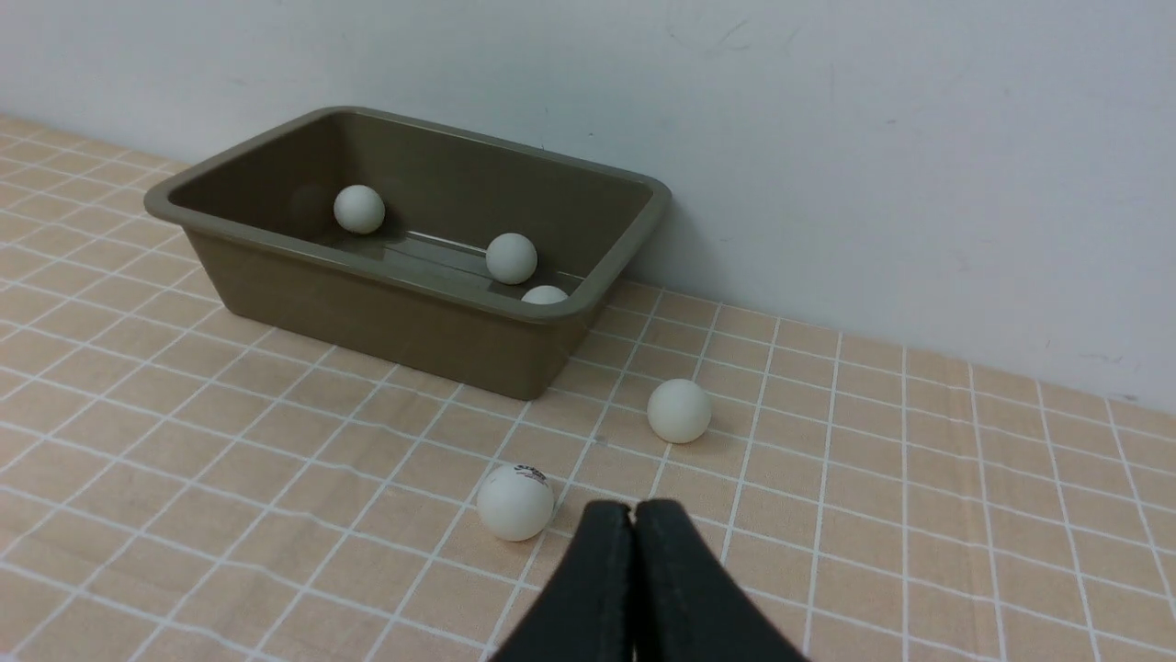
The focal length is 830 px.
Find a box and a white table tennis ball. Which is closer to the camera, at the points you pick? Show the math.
Box: at (390, 292), depth: about 50.7 cm
White table tennis ball: at (516, 499), depth: about 42.5 cm
Compare the depths: 42.5 < 50.7
Closer: white table tennis ball
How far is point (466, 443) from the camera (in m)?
0.507
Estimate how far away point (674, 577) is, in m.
0.091
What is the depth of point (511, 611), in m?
0.409
